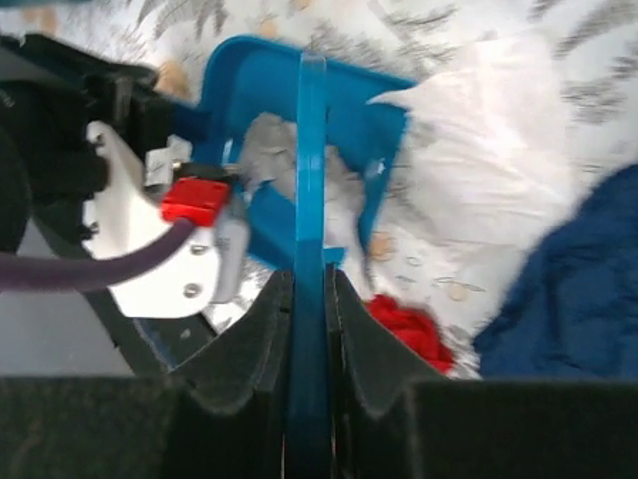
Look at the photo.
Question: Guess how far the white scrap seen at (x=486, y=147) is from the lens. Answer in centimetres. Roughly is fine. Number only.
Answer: 24

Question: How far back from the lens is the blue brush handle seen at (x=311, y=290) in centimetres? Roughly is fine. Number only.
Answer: 12

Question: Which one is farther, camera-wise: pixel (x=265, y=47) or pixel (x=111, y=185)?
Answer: pixel (x=265, y=47)

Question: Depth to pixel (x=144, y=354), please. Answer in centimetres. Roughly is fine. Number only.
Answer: 48

